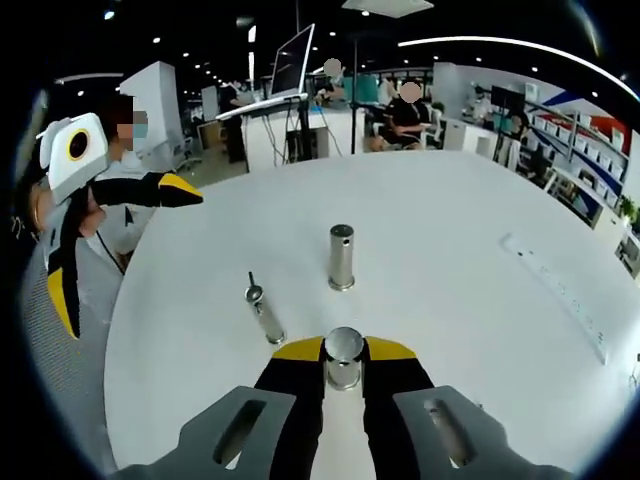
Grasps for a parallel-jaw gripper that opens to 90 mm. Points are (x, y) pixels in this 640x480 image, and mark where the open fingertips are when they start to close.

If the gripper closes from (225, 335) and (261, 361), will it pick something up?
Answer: No

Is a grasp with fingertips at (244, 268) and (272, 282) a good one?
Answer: No

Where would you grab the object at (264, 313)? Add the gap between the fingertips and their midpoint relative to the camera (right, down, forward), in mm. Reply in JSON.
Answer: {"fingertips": [[249, 308], [285, 329]], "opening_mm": 35, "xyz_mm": [-48, 54, 142]}

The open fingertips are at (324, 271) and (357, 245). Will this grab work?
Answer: Yes

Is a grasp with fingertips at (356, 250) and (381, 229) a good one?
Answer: No

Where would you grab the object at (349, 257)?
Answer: [[318, 258], [363, 259]]

